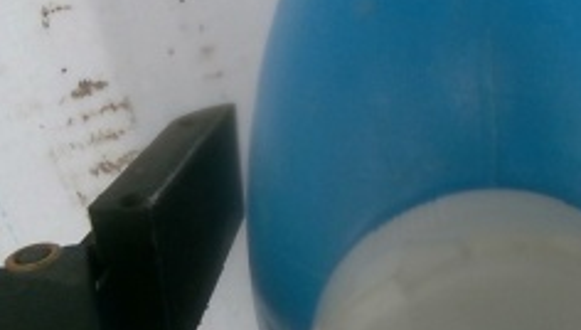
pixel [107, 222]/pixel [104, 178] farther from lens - Pixel [104, 178]
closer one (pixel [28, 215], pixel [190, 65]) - Pixel [190, 65]
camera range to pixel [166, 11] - 217 millimeters
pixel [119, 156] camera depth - 241 millimeters
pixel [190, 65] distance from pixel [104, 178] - 65 millimeters
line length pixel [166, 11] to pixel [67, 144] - 74 millimeters
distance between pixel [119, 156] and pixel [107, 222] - 173 millimeters
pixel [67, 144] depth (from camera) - 243 millimeters
